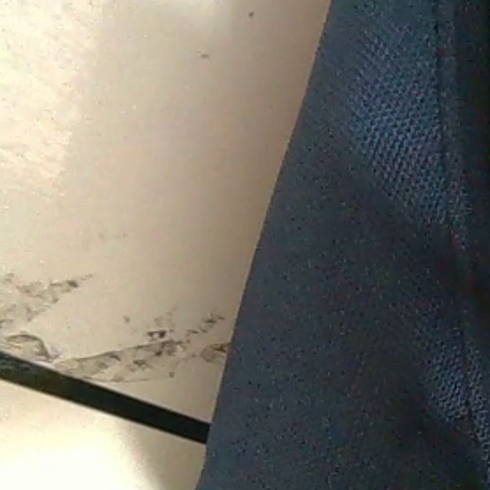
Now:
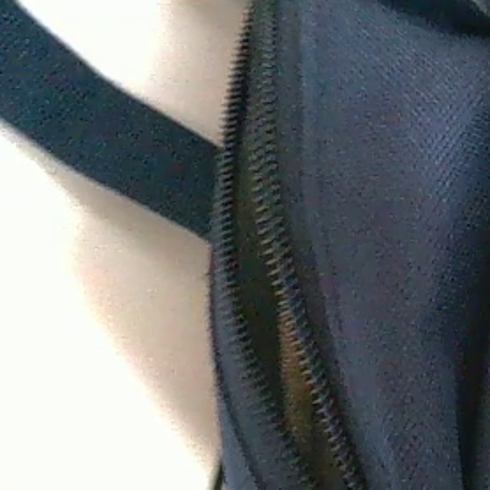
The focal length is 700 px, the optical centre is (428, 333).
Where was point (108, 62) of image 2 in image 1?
out of view
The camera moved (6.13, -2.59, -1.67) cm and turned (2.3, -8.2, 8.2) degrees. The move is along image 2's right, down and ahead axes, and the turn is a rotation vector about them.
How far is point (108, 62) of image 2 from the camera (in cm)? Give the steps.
Same point in image 1: out of view, so can't triangulate
Depth ≈ 16.1 cm
